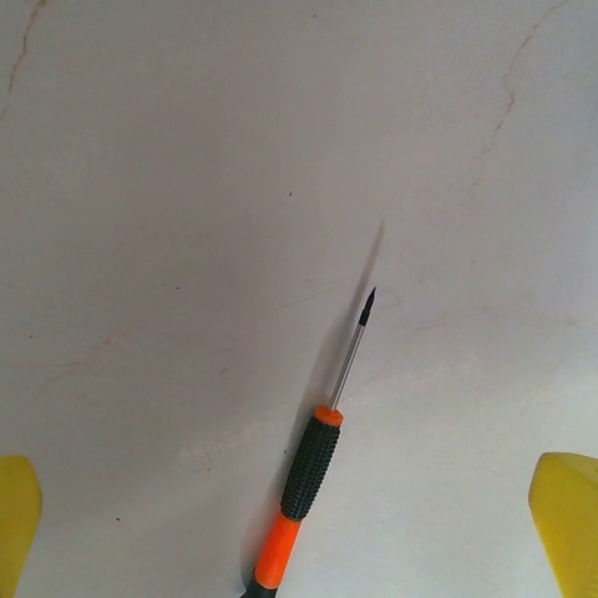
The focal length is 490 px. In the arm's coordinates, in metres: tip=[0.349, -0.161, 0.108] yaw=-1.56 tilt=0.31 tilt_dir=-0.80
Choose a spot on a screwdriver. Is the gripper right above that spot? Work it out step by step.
Screwdriver: pixel (318, 442)
Going straight down, the gripper lands at: (228, 339)
Error right in the image ≈ 0.032 m
Error up in the image ≈ -0.040 m
Image right, in the arm's axes = (cos(yaw), sin(yaw)) = (cos(-1.56), sin(-1.56)) = (0.011, -1.000)
Image up, in the arm's axes = (-sin(yaw), cos(yaw)) = (1.000, 0.011)
Move = error right × image right + error up × image up = 0.032 × (0.011, -1.000) + (-0.040) × (1.000, 0.011) = (-0.040, -0.032) m
Target = tip + move = (0.349, -0.161) + (-0.040, -0.032) = (0.309, -0.193) m
Distance to move = √((-0.040)² + (-0.032)²) = 0.051 m
Lined up (within 0.02 m)? 0.051 ≥ 0.02, so no
